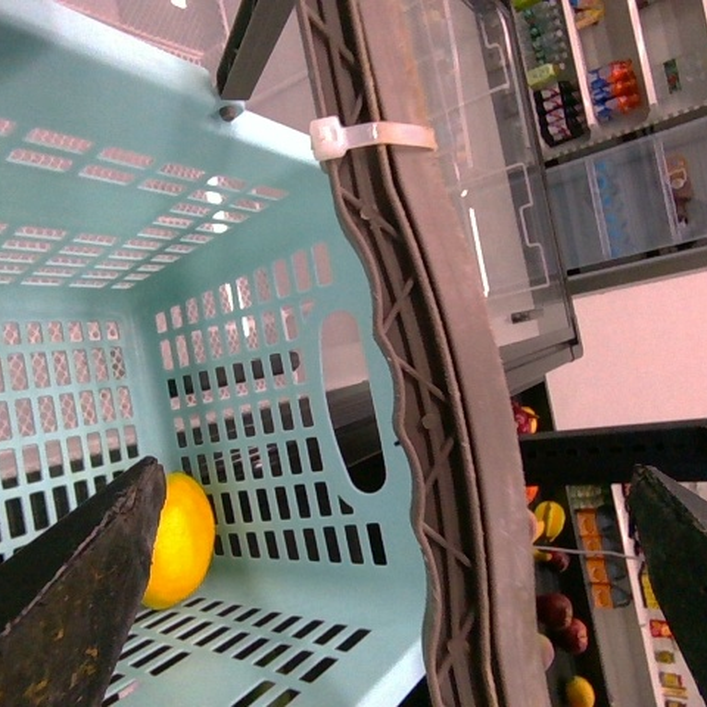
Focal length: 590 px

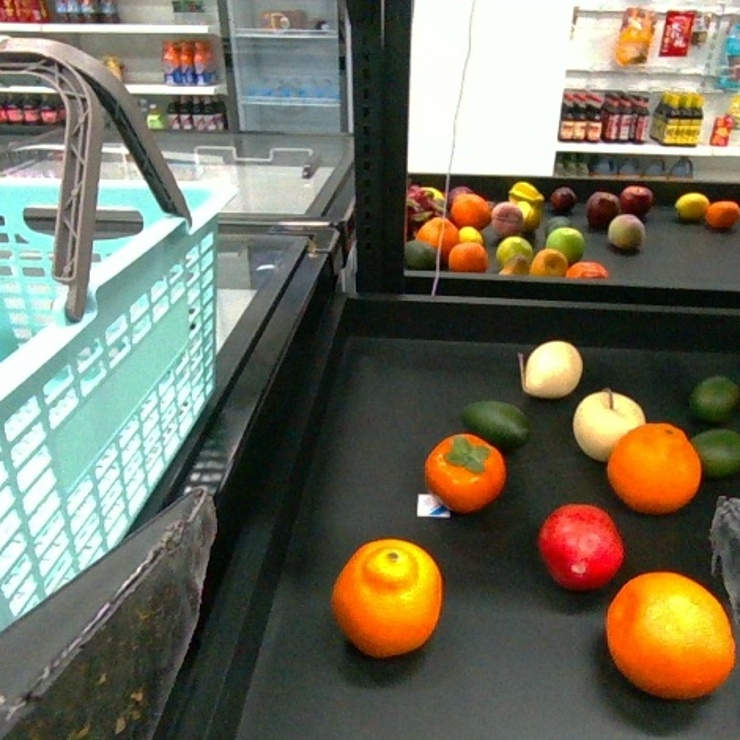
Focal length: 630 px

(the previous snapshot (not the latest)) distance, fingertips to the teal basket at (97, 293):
0.336 meters
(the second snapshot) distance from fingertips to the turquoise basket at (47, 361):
0.247 meters
